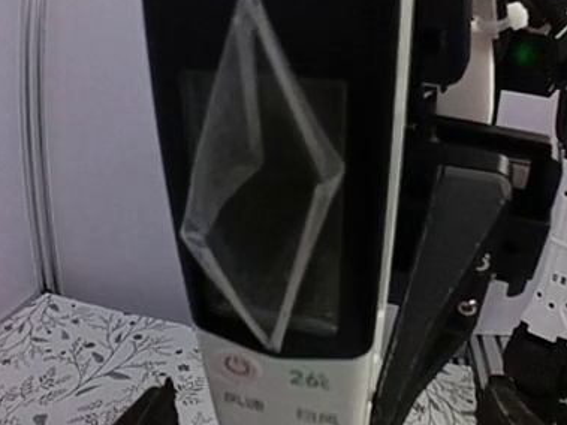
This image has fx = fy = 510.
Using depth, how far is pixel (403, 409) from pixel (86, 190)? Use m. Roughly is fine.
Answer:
A string stretched from pixel (403, 409) to pixel (86, 190) would measure 0.79 m.
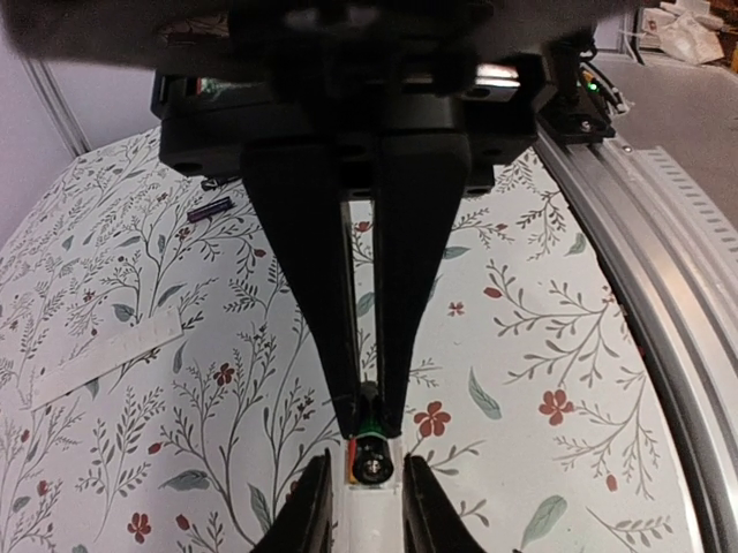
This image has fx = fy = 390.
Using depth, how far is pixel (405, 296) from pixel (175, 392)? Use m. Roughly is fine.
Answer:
A string stretched from pixel (405, 296) to pixel (175, 392) would measure 0.19 m.
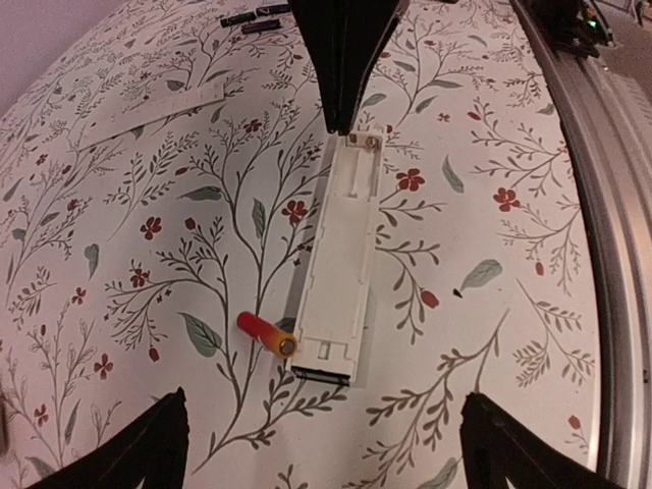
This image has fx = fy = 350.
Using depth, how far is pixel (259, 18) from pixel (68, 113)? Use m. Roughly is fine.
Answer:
A string stretched from pixel (259, 18) to pixel (68, 113) would measure 0.25 m.
